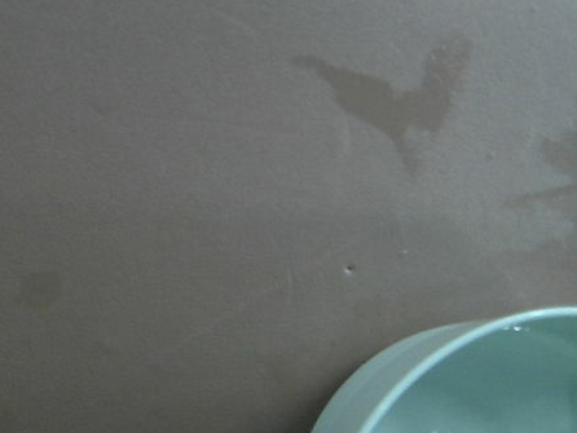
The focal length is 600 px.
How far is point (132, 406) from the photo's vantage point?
0.15 meters

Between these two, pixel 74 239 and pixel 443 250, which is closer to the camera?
pixel 74 239

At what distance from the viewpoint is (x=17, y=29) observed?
0.15 m

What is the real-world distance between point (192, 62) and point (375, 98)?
5.1 cm

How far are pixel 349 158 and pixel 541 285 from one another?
0.07m

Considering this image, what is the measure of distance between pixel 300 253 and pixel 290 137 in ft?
0.10

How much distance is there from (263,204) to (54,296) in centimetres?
5.9

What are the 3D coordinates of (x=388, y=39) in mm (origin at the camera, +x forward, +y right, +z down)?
(169, 28, -49)

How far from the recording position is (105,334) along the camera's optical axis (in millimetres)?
153

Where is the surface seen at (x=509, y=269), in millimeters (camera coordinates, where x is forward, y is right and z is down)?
(177, 63, 15)

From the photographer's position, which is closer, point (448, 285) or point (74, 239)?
point (74, 239)

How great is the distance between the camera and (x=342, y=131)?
0.17 m

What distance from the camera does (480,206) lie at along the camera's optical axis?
175 mm

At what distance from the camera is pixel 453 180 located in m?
0.17

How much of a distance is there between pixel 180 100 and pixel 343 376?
8.7cm

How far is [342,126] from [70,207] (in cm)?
7.5

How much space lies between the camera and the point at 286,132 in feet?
0.53

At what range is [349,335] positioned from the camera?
167 millimetres

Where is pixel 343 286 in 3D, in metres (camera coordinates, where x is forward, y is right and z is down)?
(0.167, 0.015, 0.019)

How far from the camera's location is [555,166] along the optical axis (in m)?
0.18
